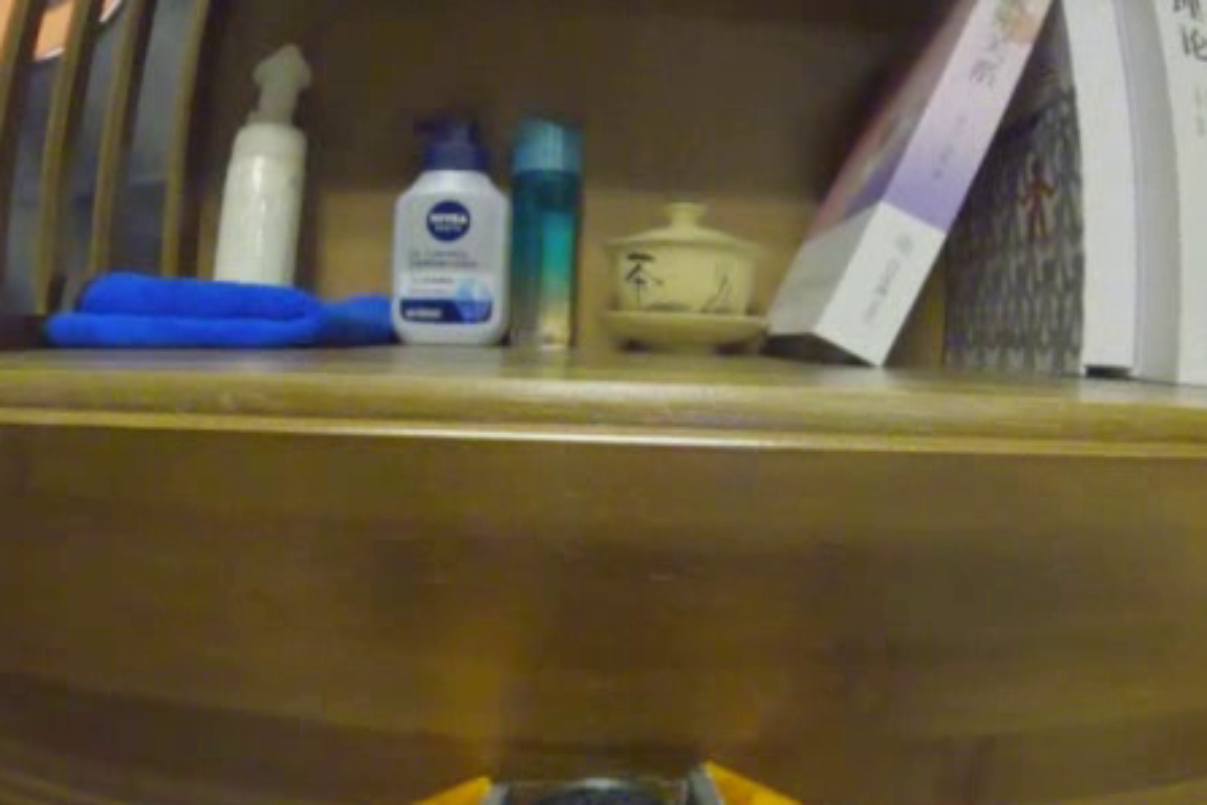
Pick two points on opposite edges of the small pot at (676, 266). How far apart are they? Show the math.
True size ≈ 7.2 cm
Opposite edges: (611, 259), (760, 259)
Size in the image = 760 − 611 = 149 px
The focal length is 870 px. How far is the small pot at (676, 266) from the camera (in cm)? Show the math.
Distance from the camera = focal length × true size / size in the image = 870 × 7.2 / 149 = 42.0 cm
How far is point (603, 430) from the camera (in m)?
0.14
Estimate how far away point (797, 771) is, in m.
0.14
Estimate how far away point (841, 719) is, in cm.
13.9
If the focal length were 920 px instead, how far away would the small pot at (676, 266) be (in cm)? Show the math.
Distance from the camera = focal length × true size / size in the image = 920 × 7.2 / 149 = 44.5 cm
